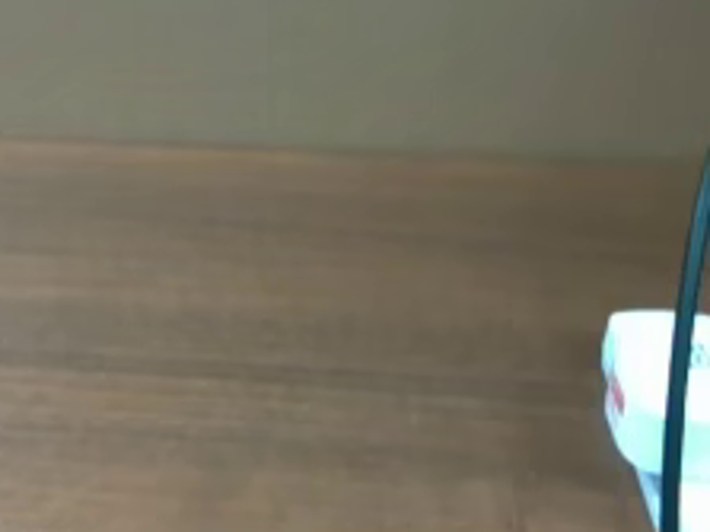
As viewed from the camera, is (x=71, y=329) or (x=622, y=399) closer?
(x=622, y=399)

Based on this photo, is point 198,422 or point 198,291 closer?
point 198,422

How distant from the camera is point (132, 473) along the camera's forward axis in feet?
1.25

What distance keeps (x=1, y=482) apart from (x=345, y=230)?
23.7cm

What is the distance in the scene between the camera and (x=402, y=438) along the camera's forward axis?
407 millimetres

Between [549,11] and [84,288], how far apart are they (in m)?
0.31

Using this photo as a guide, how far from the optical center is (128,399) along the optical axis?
41.7 centimetres

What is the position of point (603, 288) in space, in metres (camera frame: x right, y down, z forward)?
(0.120, 0.010, 0.510)

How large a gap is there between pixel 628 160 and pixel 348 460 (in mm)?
334

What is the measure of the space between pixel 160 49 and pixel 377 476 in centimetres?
32.5

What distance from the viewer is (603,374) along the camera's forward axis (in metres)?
0.45

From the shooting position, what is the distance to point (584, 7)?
59.7 centimetres

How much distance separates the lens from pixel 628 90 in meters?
0.62

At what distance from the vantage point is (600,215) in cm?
57.8

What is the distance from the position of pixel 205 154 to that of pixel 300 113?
0.209 feet

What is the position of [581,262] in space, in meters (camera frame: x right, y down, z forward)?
(0.114, -0.002, 0.531)

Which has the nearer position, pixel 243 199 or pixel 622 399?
pixel 622 399

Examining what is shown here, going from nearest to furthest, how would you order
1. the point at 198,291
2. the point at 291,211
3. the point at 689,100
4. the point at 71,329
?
the point at 71,329 → the point at 198,291 → the point at 291,211 → the point at 689,100

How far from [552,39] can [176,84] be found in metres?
0.23

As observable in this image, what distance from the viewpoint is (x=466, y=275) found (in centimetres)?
51.6

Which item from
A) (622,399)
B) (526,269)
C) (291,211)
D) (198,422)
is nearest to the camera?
(622,399)

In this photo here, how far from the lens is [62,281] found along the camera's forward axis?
492 mm

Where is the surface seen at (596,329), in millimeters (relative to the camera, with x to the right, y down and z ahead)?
(109, 28, 479)
